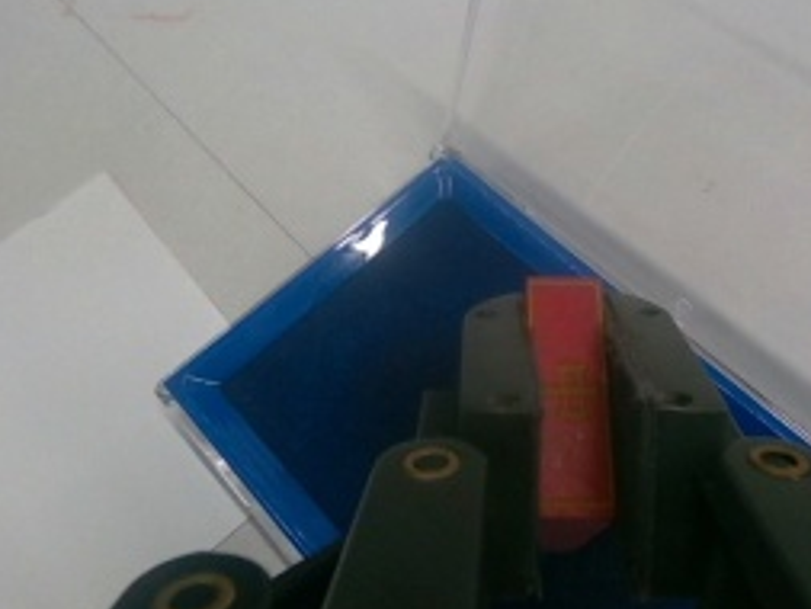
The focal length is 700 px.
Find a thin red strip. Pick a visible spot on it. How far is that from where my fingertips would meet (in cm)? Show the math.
Where the fingertips would meet: at (553, 353), depth ≈ 11.2 cm
Thin red strip: at (568, 411), depth ≈ 9.3 cm
Forward = object depth - fingertip depth = 9.3 - 11.2 = -1.9 cm
Right of the fingertips ≈ 0.1 cm
Down from the fingertips ≈ 0.7 cm
Total distance = √(forward² + right² + down²) = √((-1.9)² + 0.1² + 0.7²) = 2.0 cm
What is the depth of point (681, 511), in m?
0.076
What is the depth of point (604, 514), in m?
0.087
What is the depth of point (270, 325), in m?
0.151
